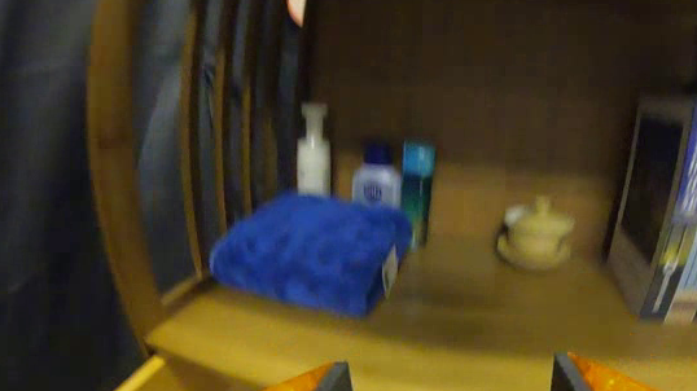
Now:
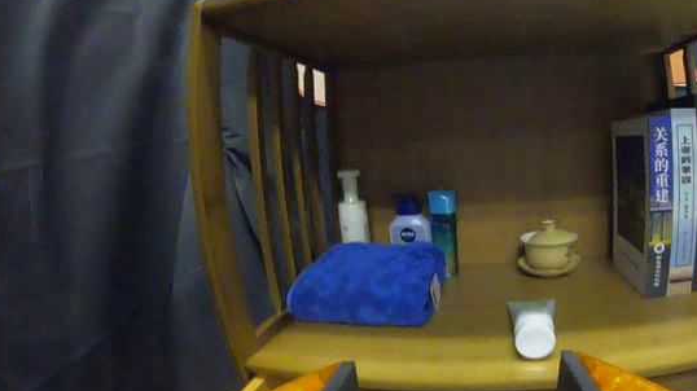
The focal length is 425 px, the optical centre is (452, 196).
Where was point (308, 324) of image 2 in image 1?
[230, 295]
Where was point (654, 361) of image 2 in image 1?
out of view
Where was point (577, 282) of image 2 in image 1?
[561, 283]
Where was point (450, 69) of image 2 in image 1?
[459, 4]
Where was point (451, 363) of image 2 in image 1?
[395, 379]
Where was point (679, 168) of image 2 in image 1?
out of view
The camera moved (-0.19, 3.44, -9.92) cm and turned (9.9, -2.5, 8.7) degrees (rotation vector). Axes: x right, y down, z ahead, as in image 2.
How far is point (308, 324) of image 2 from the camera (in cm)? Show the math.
Match in image 1: (230, 295)
Lens distortion: too large to triangulate
Estimated depth: about 44.5 cm
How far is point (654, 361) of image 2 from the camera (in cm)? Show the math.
Match in image 1: out of view, so can't triangulate
Estimated depth: about 31.4 cm
